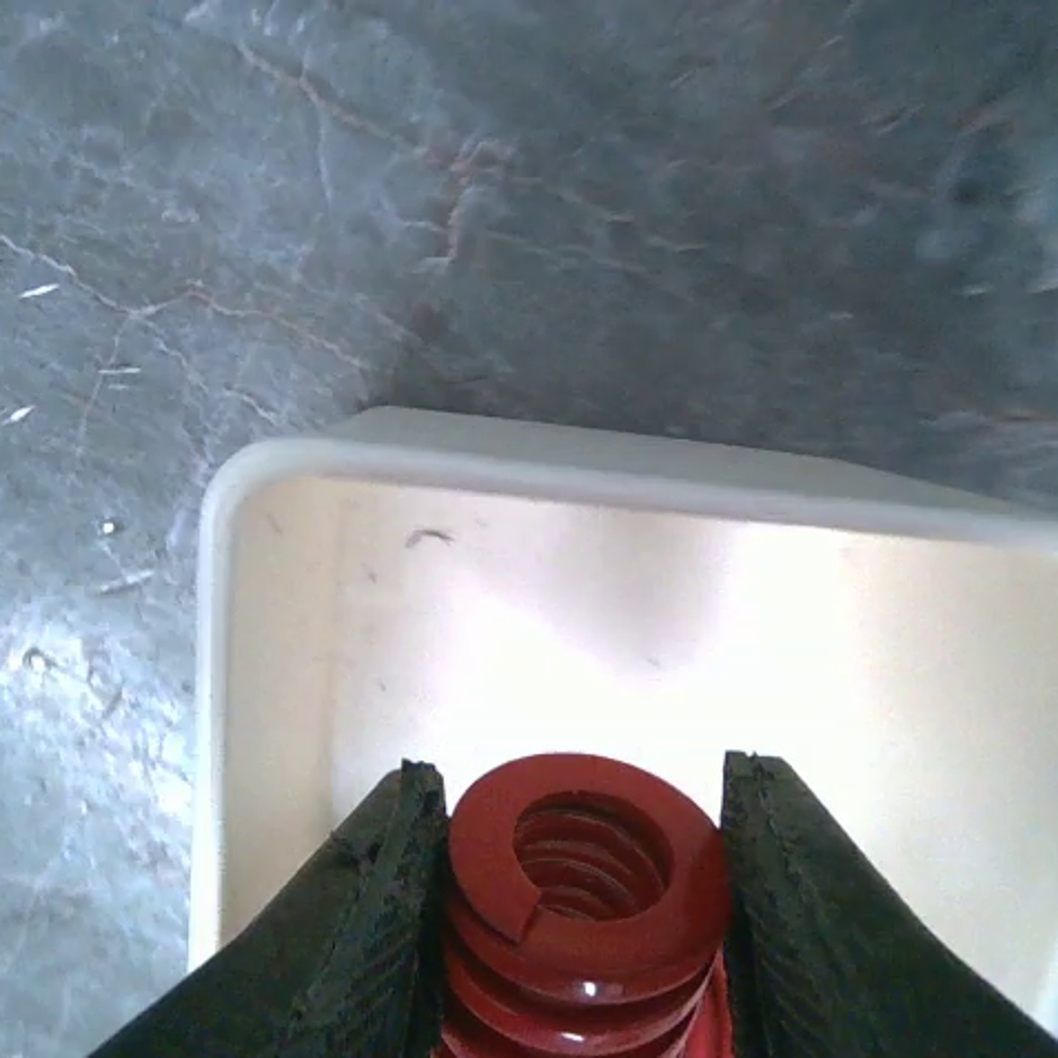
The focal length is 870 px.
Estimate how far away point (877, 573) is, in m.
0.168
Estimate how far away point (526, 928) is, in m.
0.077
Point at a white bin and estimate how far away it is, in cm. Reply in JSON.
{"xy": [455, 593], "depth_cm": 15.4}
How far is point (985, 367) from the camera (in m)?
0.160
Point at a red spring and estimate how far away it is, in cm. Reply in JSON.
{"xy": [588, 897], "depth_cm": 9.1}
